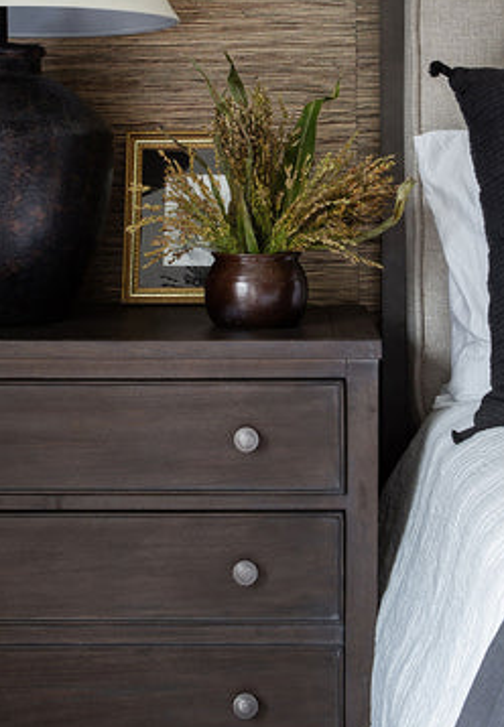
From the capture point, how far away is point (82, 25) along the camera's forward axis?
2.10 m

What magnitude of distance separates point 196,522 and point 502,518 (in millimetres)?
518

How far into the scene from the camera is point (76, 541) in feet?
5.99

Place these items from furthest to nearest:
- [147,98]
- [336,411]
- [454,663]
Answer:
1. [147,98]
2. [336,411]
3. [454,663]

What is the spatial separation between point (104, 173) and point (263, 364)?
42 cm

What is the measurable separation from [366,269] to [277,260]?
1.46ft

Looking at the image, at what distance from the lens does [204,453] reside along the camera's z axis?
1811 millimetres

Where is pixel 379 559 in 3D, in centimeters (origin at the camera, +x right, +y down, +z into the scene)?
(19, 29, 196)

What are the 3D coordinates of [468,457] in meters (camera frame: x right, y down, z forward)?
(0.28, 0.12, 1.70)

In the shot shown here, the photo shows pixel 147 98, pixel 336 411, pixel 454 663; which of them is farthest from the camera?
pixel 147 98

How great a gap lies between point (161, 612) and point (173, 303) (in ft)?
2.00

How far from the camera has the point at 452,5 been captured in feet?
6.88

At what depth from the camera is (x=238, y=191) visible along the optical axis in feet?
6.28

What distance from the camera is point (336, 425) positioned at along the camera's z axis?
1.80 metres

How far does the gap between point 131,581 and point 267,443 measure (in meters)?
0.27

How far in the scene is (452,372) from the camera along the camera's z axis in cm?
214

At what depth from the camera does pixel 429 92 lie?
2.11 meters

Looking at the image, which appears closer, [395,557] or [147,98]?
[395,557]

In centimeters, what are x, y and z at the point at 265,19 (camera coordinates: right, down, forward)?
(2, -61, 224)

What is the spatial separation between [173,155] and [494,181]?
664 mm

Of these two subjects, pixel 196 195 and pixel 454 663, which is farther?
pixel 196 195

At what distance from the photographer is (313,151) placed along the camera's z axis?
2057 millimetres
